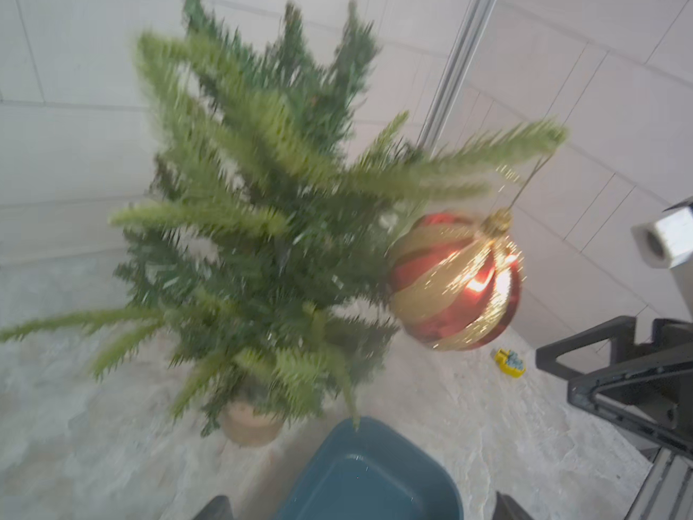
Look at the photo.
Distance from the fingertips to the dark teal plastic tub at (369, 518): 352 millimeters.
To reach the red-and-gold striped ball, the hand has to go right.
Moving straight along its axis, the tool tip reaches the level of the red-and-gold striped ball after 106 millimeters.
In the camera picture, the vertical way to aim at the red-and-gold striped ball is up.
